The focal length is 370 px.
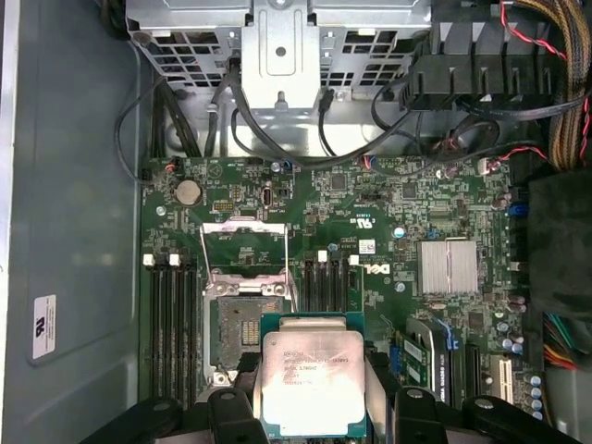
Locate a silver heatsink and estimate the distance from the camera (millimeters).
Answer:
(448,266), 289 millimeters

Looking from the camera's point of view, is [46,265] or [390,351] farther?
[390,351]

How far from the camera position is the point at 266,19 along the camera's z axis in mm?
227

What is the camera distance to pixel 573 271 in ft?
0.757

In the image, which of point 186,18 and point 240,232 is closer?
point 186,18

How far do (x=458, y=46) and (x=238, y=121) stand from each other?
17.9cm

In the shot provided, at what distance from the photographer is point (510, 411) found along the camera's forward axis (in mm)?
102

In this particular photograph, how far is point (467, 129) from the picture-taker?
29.3cm

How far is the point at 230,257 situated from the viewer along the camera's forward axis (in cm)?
29.9

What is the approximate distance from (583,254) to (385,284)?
0.430 ft

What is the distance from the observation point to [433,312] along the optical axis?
0.970 ft

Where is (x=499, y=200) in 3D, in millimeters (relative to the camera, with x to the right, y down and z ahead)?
(167, -21, 295)

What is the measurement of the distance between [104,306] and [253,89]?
0.573 feet

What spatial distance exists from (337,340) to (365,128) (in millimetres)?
216

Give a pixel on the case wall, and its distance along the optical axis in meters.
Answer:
(64, 230), 0.203 meters

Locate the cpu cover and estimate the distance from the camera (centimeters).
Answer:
[244, 226], 29.7 centimeters

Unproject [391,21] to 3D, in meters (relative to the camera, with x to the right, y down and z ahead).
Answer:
(0.062, -0.129, 0.230)

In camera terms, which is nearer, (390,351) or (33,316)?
(33,316)

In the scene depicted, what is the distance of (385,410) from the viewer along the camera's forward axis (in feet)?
0.386

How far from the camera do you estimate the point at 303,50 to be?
0.225 m
